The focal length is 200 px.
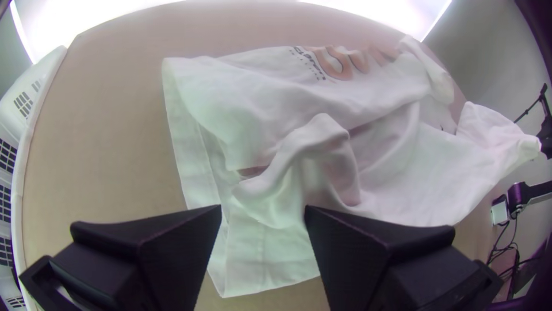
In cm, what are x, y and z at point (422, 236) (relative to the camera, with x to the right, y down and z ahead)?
(4.8, 2.3, 4.1)

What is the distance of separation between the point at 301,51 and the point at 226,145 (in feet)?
0.576

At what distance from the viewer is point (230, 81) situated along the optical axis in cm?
15.2

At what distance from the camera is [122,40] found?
222mm

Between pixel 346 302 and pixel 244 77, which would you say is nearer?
pixel 346 302

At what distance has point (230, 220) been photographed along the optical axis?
15.3cm

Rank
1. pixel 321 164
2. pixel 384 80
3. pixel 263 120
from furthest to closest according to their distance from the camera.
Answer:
pixel 384 80 > pixel 263 120 > pixel 321 164

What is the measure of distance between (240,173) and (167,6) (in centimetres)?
38.6

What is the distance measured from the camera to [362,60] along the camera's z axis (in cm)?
25.1

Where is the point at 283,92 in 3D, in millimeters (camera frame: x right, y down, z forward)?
(16, -52, 148)

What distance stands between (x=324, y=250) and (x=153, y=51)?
0.973 ft

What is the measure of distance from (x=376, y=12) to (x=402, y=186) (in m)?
0.661

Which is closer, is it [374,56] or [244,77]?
[244,77]

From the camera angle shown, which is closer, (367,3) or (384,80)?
(384,80)

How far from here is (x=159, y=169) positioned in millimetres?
159

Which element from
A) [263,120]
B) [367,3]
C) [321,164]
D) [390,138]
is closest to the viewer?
[321,164]

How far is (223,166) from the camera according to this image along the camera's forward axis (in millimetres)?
170

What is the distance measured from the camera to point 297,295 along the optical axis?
0.443ft

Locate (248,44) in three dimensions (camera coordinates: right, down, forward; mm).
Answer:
(-20, -160, 245)

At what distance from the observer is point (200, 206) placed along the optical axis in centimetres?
15.3

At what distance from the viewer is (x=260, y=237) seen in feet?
0.496

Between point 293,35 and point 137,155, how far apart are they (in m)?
0.283

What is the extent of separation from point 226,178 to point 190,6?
0.350 meters
